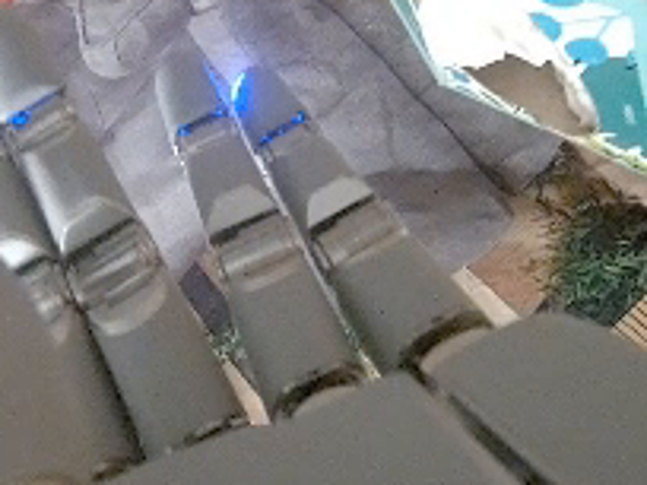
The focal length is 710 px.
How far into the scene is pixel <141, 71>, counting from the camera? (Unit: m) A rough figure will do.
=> It's roughly 0.75 m from the lens.
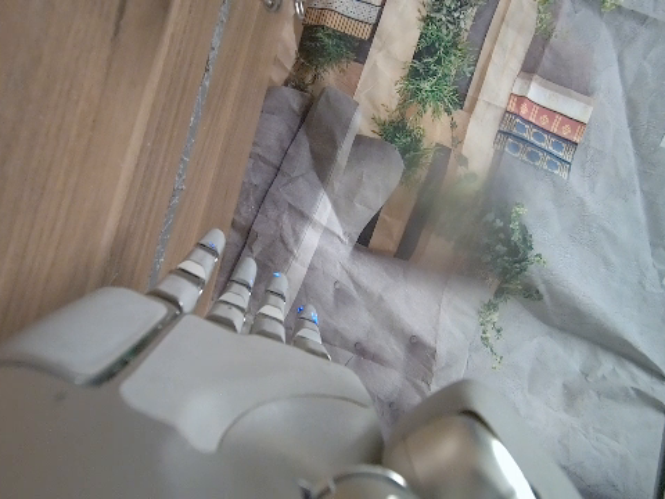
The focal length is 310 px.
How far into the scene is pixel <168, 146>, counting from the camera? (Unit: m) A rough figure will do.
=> It's roughly 0.22 m from the lens.
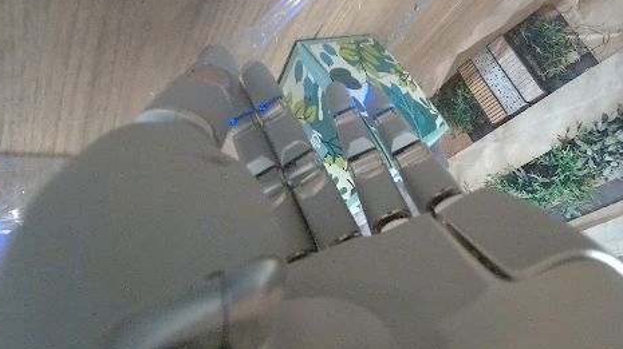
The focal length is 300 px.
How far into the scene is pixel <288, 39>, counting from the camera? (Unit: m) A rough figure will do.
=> It's roughly 0.25 m from the lens.
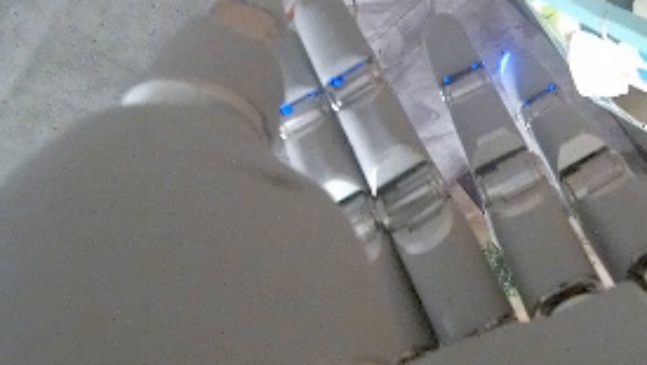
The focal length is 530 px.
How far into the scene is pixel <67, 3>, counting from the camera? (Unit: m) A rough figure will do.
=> It's roughly 0.96 m from the lens.
